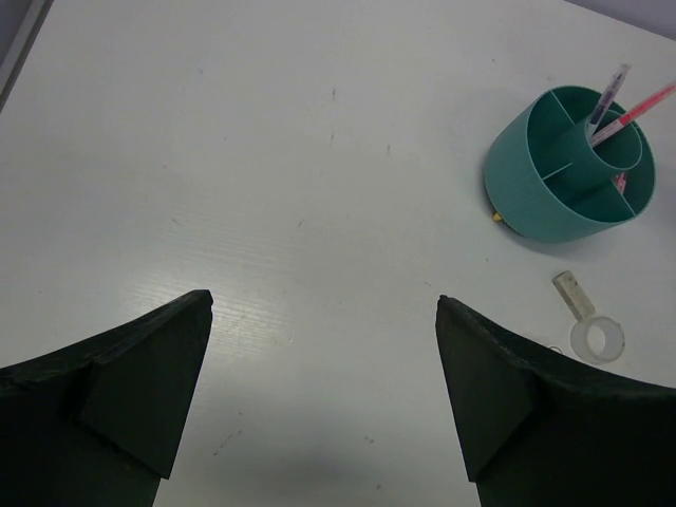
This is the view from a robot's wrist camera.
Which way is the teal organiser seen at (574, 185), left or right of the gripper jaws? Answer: right
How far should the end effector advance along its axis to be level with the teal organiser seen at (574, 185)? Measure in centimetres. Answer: 23.2
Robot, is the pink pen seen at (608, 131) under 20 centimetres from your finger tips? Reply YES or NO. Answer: NO
